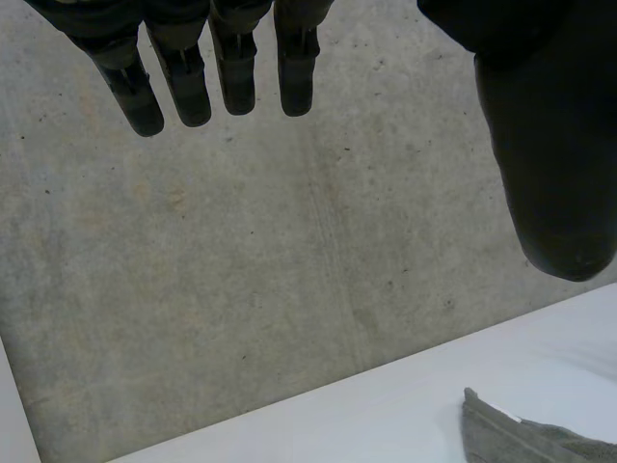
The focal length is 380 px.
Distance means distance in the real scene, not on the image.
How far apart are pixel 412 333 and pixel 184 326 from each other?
43.8cm

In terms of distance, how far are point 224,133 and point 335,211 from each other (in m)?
0.248

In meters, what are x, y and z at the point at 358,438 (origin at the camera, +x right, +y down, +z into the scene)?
(0.072, 0.299, 0.552)

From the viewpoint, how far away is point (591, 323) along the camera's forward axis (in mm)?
728

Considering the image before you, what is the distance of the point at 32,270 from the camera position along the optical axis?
2.021 feet

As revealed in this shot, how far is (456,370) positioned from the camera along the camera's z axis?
26.10 inches

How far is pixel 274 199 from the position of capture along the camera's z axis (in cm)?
69.4

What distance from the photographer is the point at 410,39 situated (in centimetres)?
73.9

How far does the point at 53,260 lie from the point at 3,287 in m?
0.085

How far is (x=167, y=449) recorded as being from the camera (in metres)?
0.638

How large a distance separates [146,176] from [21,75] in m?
0.242

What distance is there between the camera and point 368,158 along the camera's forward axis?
729 millimetres

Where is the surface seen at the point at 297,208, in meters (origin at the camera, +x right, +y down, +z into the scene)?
(-0.022, -0.048, 0.704)

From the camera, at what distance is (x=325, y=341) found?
72.3 cm

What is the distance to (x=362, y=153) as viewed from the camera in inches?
28.59

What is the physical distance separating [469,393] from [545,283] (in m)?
0.391

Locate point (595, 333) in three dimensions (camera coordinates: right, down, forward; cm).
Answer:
(53.1, 18.3, 69.6)

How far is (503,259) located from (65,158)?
0.853 meters
